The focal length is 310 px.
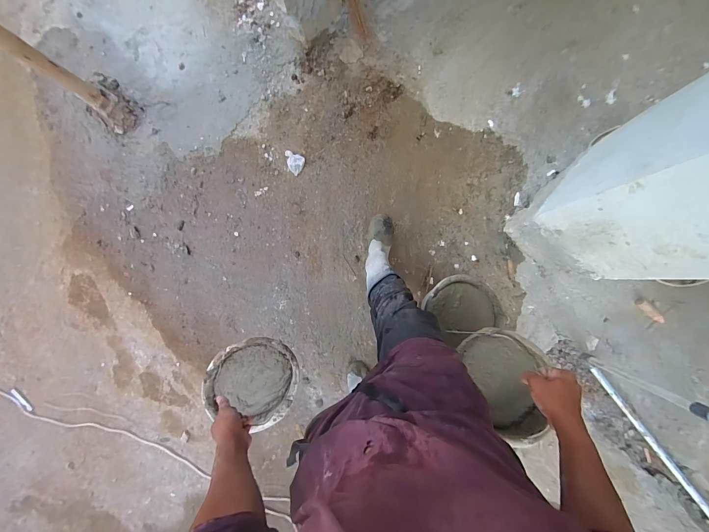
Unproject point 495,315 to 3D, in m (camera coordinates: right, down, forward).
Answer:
(0.431, 0.152, 0.939)

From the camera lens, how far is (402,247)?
132.5cm

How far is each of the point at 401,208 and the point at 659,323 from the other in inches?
44.87

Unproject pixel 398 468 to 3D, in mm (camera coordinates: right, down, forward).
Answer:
(47, 219, 332)

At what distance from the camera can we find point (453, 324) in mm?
922

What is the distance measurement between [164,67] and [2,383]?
1.634 m

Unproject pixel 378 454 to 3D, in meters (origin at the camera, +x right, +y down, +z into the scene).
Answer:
(0.030, 0.234, 0.383)

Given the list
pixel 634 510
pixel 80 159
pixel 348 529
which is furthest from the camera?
pixel 80 159

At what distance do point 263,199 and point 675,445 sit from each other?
1.984m

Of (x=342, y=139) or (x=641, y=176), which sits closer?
(x=641, y=176)

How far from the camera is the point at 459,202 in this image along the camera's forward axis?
1332 mm

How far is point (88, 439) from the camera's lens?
4.445 ft

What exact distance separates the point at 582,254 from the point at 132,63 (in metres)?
2.082

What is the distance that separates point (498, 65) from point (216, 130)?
127.4 centimetres

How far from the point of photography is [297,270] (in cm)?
135.6

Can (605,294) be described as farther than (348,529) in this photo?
Yes

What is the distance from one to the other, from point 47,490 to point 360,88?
2.232 m

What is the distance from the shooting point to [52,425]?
4.407 feet

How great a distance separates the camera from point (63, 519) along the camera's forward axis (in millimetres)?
1328

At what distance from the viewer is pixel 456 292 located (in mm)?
920

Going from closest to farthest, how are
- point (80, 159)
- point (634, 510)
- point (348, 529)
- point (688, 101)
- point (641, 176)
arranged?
point (348, 529) → point (641, 176) → point (688, 101) → point (634, 510) → point (80, 159)

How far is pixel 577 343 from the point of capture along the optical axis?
128.1 centimetres

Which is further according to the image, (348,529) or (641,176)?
(641,176)
